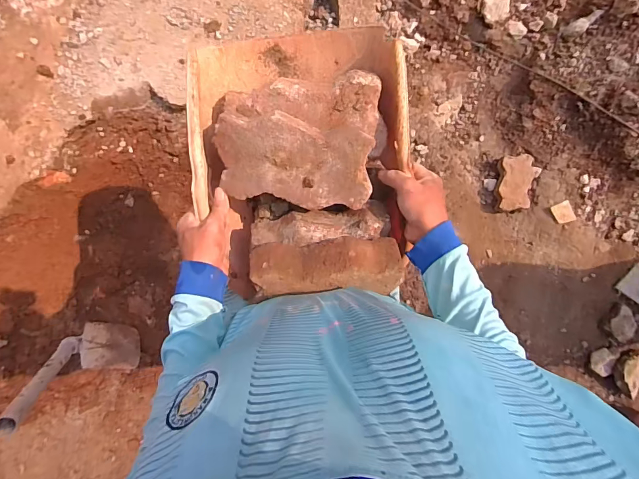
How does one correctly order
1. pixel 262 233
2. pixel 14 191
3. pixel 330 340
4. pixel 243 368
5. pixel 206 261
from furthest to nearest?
pixel 14 191 > pixel 262 233 > pixel 206 261 > pixel 330 340 > pixel 243 368

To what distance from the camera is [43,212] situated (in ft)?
4.005

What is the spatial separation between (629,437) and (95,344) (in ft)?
5.019

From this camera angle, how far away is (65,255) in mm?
1317

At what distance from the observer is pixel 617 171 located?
1.369 metres

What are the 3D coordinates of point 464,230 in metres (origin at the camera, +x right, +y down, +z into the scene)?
(0.575, -0.035, 1.496)

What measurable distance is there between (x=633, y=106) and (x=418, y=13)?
83.9 cm

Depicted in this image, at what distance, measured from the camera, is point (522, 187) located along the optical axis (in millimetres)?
1423

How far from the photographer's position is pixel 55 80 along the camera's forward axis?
1.152m

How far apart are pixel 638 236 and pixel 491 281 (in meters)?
0.573

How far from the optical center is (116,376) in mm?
1386

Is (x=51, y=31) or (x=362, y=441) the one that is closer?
(x=362, y=441)

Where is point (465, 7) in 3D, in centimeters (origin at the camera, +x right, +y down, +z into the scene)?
(56.3, -89.3, 145.8)

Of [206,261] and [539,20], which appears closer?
[206,261]

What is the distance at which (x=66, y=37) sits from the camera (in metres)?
1.162

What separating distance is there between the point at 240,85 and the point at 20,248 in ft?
3.648

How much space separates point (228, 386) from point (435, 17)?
165.8 centimetres

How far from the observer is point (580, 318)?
1.485 metres

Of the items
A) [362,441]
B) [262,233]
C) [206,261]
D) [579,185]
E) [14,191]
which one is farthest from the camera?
[579,185]

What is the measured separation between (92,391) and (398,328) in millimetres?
1451

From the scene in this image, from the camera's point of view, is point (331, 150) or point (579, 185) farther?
point (579, 185)

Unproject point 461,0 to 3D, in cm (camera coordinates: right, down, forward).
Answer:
(54.9, -92.3, 146.1)

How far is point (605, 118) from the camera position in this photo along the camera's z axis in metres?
1.323
